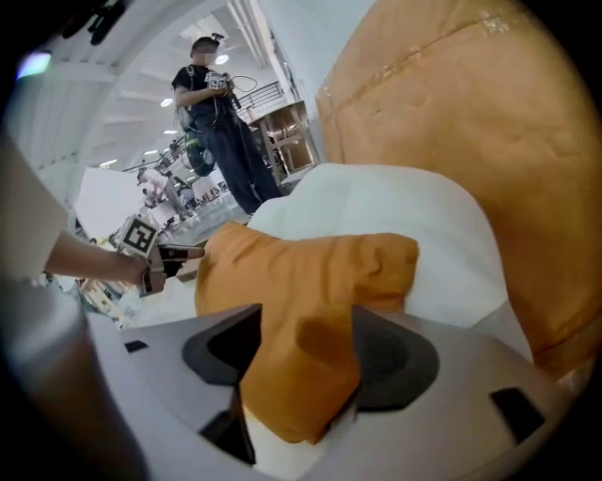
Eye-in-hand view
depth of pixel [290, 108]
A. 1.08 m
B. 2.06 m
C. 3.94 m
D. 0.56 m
A
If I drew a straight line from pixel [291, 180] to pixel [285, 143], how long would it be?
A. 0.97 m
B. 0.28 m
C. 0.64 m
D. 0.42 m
D
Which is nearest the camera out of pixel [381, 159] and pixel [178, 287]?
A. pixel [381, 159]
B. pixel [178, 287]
A
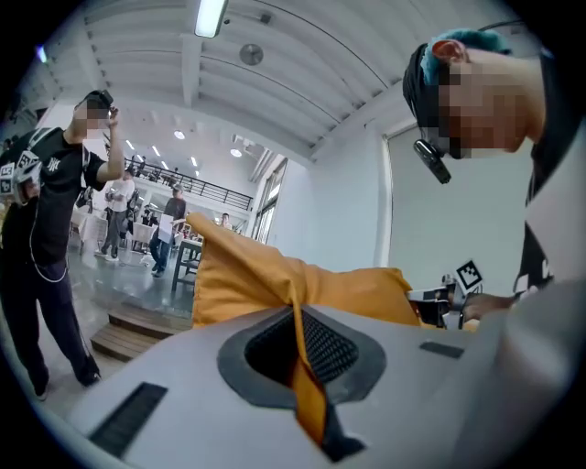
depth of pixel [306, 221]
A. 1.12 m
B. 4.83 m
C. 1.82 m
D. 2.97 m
C
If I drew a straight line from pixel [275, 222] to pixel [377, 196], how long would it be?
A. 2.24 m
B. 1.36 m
A
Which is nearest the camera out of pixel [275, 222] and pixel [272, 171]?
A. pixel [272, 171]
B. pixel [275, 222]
B
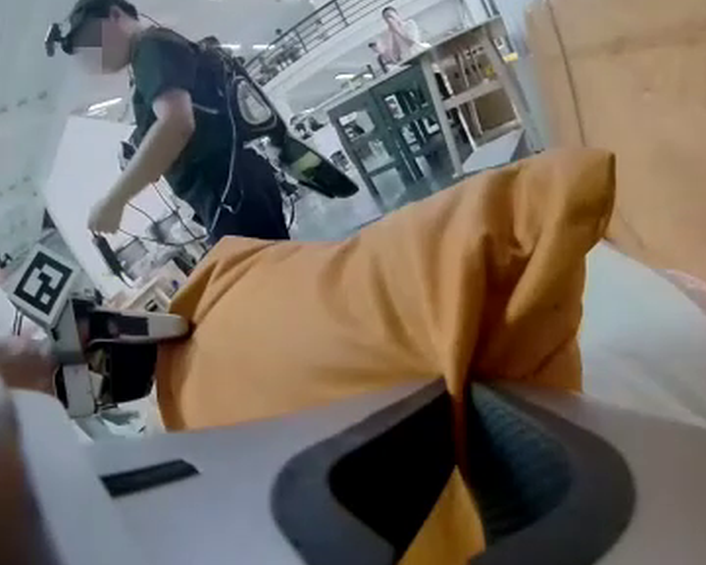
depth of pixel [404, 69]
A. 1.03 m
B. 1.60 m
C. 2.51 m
B
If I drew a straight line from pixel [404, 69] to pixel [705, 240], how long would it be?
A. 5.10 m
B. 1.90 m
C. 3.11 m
B
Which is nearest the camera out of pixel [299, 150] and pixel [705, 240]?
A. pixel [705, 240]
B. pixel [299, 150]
A
